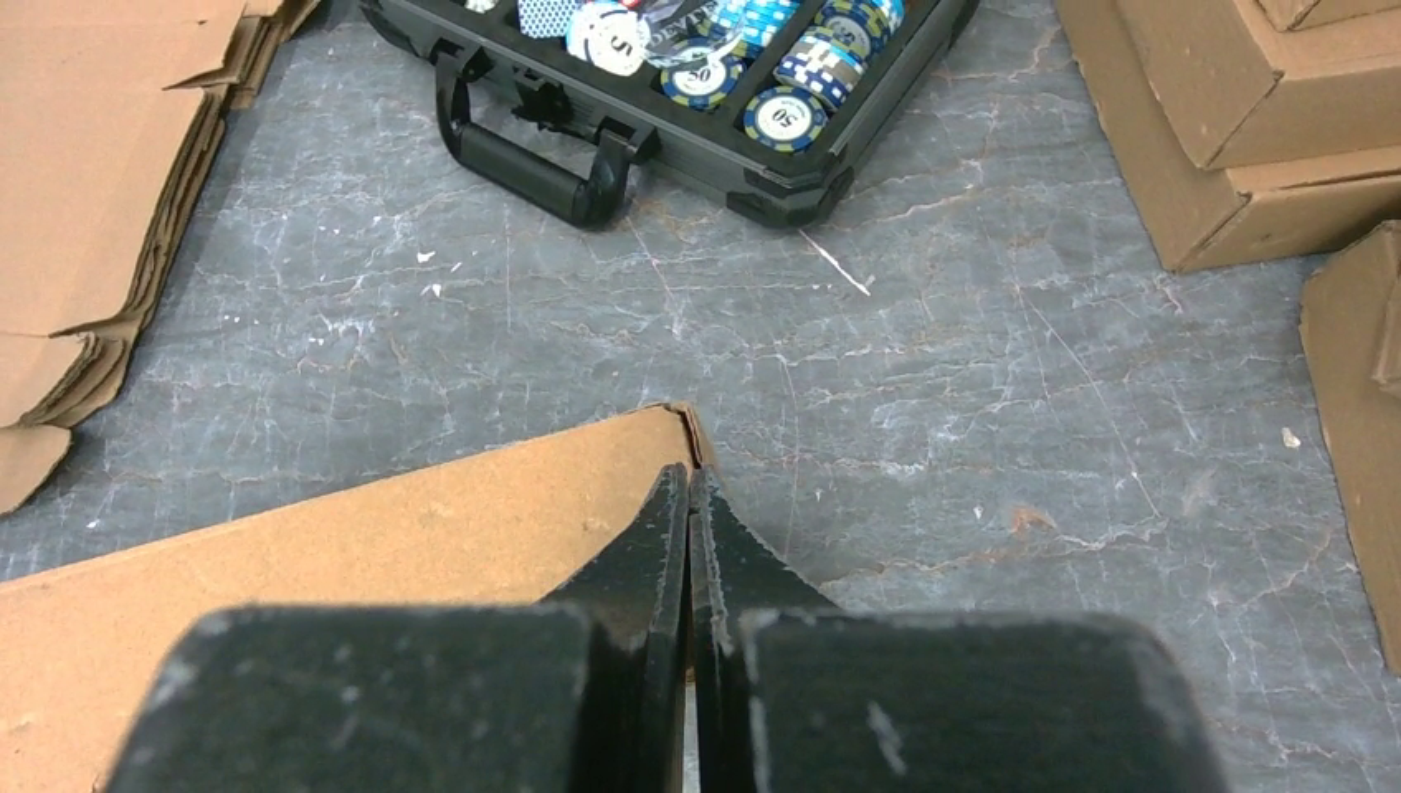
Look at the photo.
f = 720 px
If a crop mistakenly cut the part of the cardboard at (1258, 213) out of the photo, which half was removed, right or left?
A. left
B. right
B
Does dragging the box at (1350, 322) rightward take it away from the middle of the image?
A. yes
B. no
A
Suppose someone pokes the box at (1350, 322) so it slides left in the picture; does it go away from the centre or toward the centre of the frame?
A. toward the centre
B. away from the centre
A
